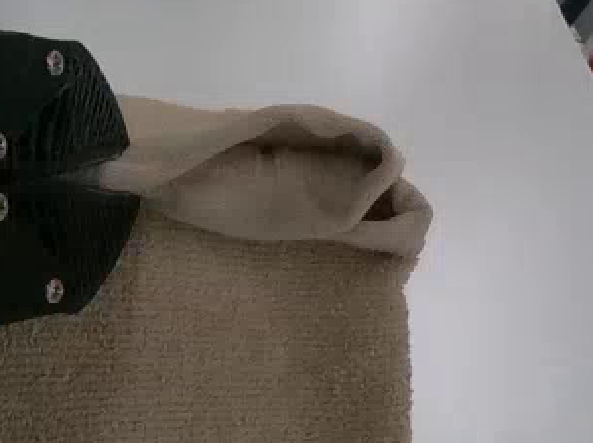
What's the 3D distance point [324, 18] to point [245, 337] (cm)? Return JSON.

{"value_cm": 32.6}

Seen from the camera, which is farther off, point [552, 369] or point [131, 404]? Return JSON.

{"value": "point [552, 369]"}

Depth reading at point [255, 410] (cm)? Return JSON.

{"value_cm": 26.1}

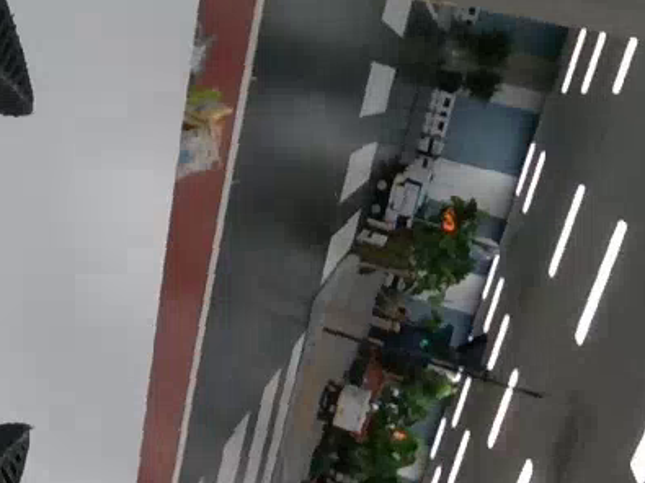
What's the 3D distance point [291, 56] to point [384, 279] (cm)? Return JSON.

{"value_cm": 624.7}

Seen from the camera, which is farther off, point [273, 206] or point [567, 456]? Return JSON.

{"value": "point [567, 456]"}

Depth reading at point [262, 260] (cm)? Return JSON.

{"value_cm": 423.6}

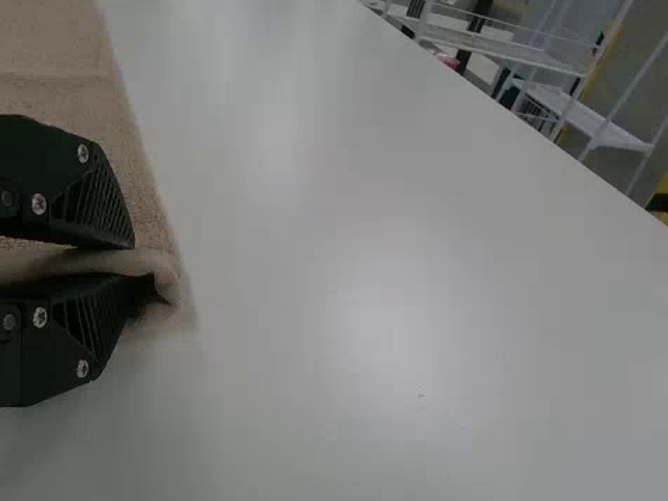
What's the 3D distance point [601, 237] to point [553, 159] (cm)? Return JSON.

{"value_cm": 12.7}

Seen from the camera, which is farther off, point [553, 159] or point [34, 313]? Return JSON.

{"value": "point [553, 159]"}

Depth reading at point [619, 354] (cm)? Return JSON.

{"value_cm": 26.6}

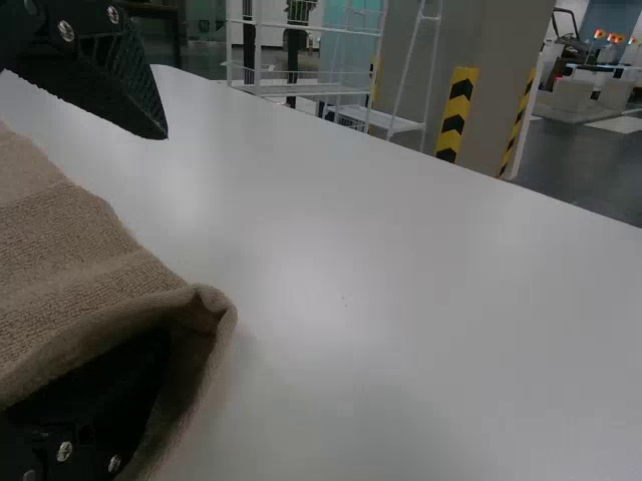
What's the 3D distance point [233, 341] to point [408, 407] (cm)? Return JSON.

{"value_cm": 8.8}

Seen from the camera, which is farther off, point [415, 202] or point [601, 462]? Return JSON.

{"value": "point [415, 202]"}

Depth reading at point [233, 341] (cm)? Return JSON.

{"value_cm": 19.6}

